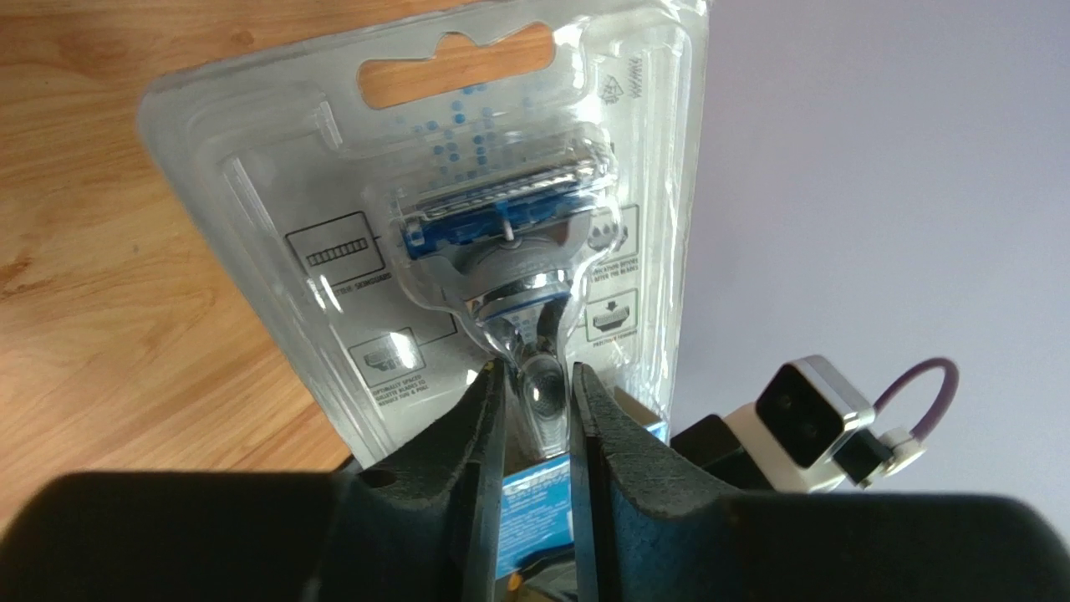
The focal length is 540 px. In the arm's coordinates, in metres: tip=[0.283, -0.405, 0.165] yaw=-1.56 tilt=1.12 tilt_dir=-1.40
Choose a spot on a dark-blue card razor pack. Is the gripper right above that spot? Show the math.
Dark-blue card razor pack: pixel (444, 228)
Going straight down, the gripper lands at: (175, 234)
Offset right in the picture ≈ -0.008 m (as if seen from straight overhead; perspective puts the point's pixel right of the landing spot)
Offset up in the picture ≈ 0.046 m
Picture right, in the arm's axes = (cos(yaw), sin(yaw)) = (cos(-1.56), sin(-1.56)) = (0.011, -1.000)
Picture up, in the arm's axes = (-sin(yaw), cos(yaw)) = (1.000, 0.011)
Move = offset right × picture right + offset up × picture up = -0.008 × (0.011, -1.000) + 0.046 × (1.000, 0.011) = (0.046, 0.009) m
Target = tip + move = (0.283, -0.405) + (0.046, 0.009) = (0.329, -0.396) m
Distance to move = √(0.046² + 0.009²) = 0.047 m
Lined up (within 0.02 m)? 0.047 ≥ 0.02, so no
